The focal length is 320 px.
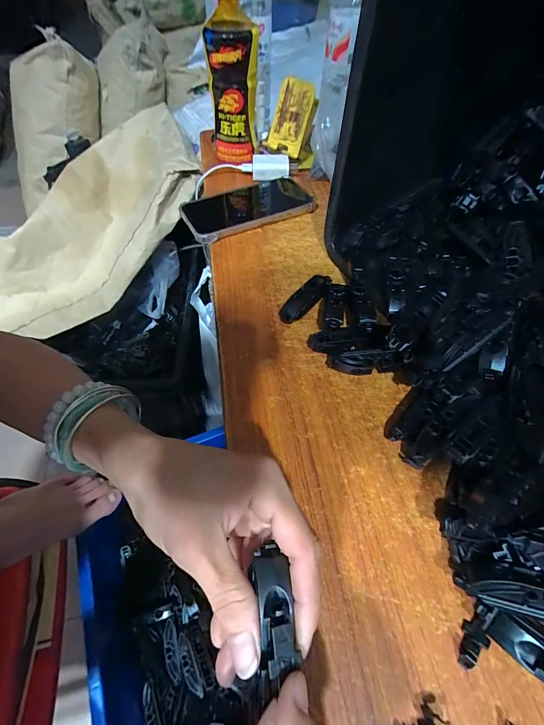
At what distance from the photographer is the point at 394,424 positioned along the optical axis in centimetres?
26.0

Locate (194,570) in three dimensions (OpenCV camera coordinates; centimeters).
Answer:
(-3.3, 8.9, 13.9)

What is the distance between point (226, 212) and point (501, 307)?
48.9 cm

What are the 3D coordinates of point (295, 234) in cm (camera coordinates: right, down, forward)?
(3.1, -16.2, 40.9)

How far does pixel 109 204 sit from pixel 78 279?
17.9 centimetres

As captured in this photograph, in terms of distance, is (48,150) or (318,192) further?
(48,150)

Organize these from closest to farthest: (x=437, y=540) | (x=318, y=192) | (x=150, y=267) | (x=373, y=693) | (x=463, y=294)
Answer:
(x=373, y=693) → (x=437, y=540) → (x=463, y=294) → (x=318, y=192) → (x=150, y=267)

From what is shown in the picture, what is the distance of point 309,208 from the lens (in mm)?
428

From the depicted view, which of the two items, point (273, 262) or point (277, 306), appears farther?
point (273, 262)

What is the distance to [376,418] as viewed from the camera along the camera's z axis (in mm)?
267

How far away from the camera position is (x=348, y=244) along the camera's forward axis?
1.083 ft

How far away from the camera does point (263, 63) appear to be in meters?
0.48

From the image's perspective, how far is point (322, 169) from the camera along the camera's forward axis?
46.9 centimetres

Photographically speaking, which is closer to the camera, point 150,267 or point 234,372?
point 234,372

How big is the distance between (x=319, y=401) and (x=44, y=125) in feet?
4.58

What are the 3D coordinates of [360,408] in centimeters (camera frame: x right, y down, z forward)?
(7.5, 3.9, 27.2)

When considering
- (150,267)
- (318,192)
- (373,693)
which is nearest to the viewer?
(373,693)

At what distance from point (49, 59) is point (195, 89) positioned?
0.44 m

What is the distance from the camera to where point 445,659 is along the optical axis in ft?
0.60

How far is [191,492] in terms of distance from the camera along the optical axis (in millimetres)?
150

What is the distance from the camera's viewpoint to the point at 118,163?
712 millimetres

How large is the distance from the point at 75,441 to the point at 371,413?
0.711ft

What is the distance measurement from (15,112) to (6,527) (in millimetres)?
1459
